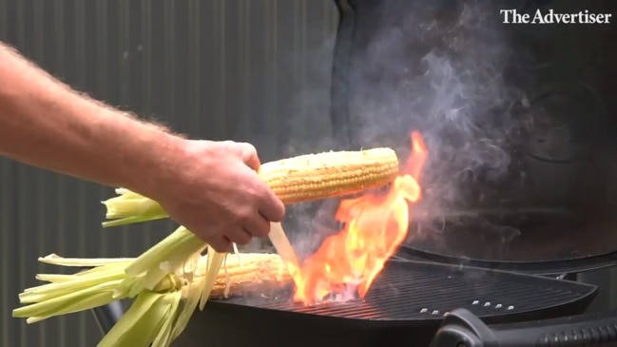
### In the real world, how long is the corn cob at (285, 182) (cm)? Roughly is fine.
29 centimeters

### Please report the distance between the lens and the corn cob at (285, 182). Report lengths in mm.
1202 millimeters

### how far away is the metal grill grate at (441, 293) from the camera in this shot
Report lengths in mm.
1301 millimeters

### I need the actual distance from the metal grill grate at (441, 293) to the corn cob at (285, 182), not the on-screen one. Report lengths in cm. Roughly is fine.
22 centimeters

